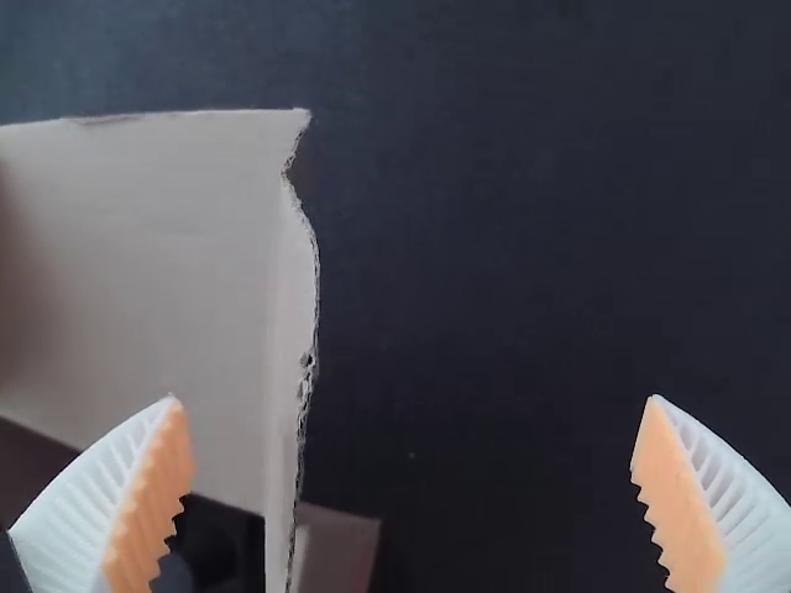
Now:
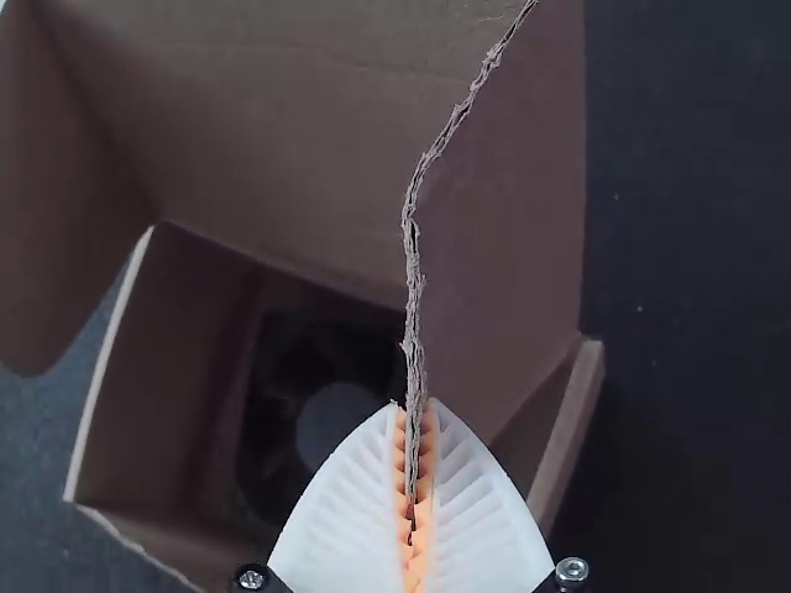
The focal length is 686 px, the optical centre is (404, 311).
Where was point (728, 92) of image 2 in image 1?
[507, 208]
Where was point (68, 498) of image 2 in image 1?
out of view
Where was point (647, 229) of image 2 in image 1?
[417, 372]
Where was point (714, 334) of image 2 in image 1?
[493, 469]
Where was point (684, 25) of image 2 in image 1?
[462, 140]
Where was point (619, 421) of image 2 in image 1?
[403, 559]
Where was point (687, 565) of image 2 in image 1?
out of view
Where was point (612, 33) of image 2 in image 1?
[385, 165]
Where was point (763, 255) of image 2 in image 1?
[544, 381]
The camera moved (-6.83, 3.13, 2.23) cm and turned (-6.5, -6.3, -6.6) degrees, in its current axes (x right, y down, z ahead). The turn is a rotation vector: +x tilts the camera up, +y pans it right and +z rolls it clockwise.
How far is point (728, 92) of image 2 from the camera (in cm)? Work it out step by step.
Match in image 1: (507, 208)
Lens distortion: too large to triangulate
Estimated depth ≈ 28.1 cm
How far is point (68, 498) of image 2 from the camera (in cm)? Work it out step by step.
Match in image 1: out of view, so can't triangulate
Estimated depth ≈ 23.3 cm
